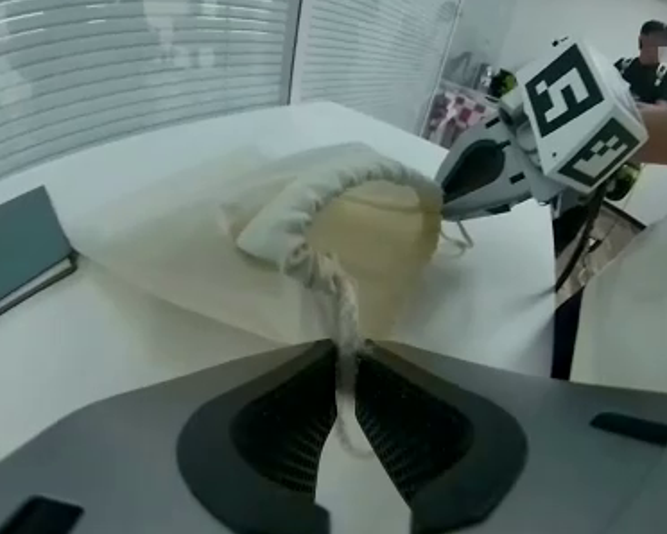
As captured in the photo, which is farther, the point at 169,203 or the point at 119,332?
the point at 169,203

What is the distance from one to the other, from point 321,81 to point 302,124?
245 millimetres

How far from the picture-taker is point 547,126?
0.436ft

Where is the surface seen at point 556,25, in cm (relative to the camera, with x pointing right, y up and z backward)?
(229.3, 228.7, -151.6)

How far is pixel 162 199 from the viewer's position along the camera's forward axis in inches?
9.80

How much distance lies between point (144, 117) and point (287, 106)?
0.309m

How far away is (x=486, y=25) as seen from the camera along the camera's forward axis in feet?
4.435

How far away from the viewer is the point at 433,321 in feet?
0.703

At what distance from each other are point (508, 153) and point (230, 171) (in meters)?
0.303

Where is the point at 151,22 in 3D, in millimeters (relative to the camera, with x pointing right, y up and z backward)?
(-276, 340, -247)

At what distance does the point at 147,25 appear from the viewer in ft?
0.811

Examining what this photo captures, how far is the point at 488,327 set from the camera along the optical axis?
21.7 centimetres

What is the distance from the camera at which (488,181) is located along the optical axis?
0.212m

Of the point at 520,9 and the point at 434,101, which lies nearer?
the point at 434,101

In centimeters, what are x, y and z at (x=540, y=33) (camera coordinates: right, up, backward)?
(215.3, 226.1, -164.7)

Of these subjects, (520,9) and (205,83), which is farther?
(520,9)

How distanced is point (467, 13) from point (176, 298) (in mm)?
1858

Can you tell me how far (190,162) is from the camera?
306mm

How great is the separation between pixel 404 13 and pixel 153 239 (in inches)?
39.70

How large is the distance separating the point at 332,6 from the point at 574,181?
25.53 inches

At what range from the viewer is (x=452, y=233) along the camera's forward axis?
0.302 metres

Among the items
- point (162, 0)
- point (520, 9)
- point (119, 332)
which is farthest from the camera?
point (520, 9)

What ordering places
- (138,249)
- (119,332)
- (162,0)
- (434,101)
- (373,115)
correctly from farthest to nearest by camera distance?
(434,101)
(373,115)
(162,0)
(138,249)
(119,332)
